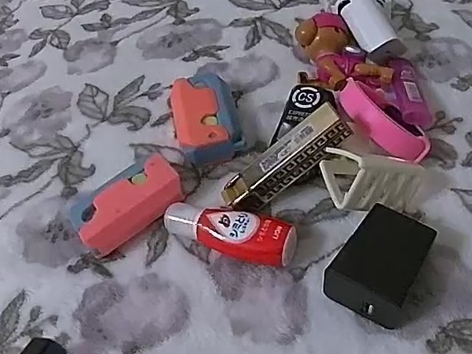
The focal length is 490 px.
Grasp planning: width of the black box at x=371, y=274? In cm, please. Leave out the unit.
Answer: 3.9
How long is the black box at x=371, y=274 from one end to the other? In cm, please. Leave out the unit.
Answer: 5.6
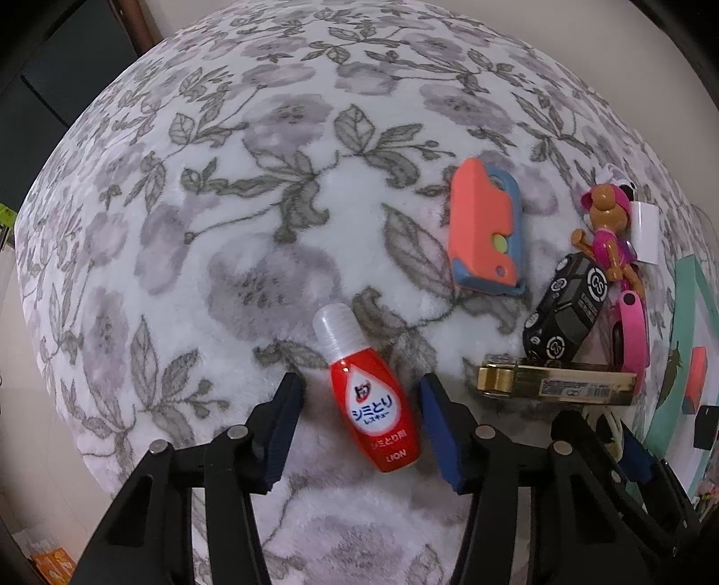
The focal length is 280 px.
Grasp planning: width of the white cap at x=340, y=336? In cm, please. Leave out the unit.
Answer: 1.9
